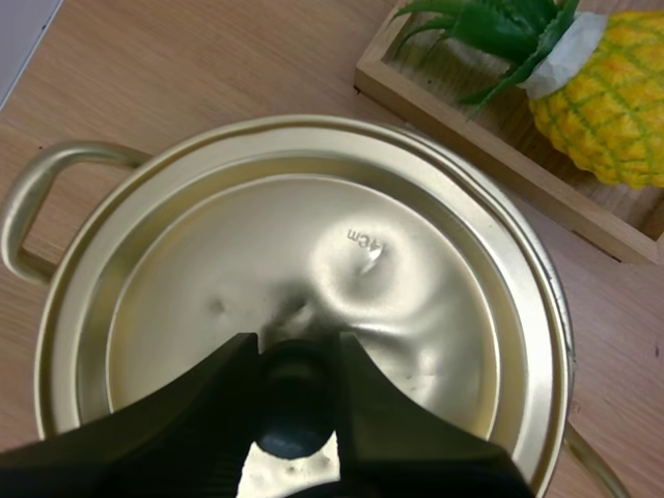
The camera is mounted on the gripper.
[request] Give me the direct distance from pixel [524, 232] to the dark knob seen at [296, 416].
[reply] 8.9 centimetres
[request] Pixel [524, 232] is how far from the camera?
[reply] 12.8 centimetres
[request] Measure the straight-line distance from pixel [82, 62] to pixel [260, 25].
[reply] 9.2 centimetres
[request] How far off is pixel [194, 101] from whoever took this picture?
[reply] 20.1 centimetres
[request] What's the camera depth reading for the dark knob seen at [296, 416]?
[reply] 11.0 centimetres
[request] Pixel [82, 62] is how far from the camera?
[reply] 20.1 centimetres
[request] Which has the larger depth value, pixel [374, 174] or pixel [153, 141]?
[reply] Pixel [153, 141]
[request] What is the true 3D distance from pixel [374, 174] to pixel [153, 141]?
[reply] 13.2 centimetres
